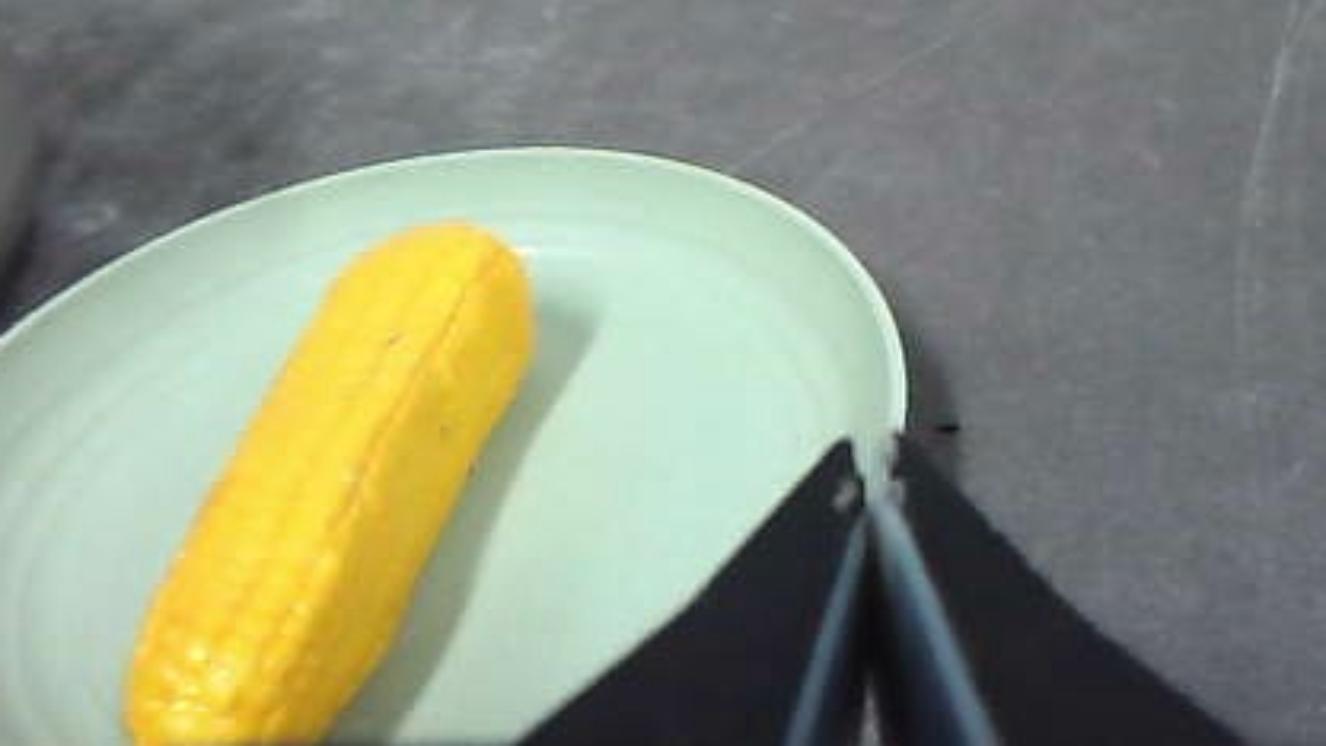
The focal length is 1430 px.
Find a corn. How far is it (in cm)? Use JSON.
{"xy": [355, 473], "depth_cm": 25.7}
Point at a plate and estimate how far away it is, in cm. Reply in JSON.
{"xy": [750, 358], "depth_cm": 32.8}
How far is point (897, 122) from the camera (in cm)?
42.7
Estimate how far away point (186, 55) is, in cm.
48.7
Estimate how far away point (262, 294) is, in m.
0.35
